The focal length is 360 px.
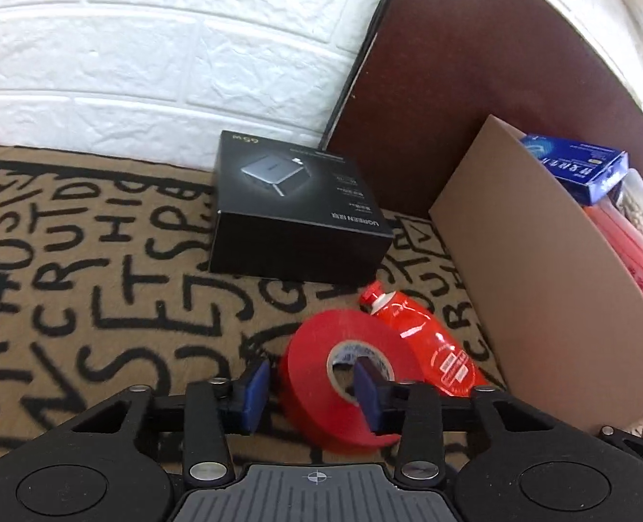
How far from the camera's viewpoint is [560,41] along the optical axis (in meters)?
0.228

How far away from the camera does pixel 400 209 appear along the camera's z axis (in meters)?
0.341

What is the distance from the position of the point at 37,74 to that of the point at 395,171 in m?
0.324

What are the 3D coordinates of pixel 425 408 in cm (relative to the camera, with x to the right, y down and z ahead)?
(2.8, 3.8, 8.6)

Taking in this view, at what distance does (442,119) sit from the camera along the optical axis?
28.0 centimetres

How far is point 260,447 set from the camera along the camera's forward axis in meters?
0.138

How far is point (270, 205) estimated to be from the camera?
186 millimetres

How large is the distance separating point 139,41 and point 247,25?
82 mm

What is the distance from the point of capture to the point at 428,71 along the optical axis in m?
0.249

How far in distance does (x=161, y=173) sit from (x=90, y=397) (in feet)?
0.588

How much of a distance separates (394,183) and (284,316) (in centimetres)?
18.4

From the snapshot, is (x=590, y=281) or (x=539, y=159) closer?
(x=590, y=281)

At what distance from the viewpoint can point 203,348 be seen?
162mm

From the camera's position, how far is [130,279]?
173 mm

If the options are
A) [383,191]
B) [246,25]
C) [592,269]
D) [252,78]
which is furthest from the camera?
[383,191]

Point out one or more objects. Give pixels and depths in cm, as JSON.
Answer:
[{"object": "red tape roll", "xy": [324, 377], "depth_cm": 15.5}, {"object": "red tube", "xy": [425, 343], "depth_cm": 19.7}, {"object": "dark brown board", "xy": [469, 98], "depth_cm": 26.8}, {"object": "black product box", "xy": [295, 208], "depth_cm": 19.1}, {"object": "blue carton", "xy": [580, 167], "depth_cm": 19.6}, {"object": "cardboard box", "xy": [541, 290], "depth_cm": 20.8}]

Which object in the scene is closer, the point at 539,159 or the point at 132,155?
the point at 539,159

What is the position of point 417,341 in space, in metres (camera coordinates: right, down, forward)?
(0.055, 0.046, 0.196)
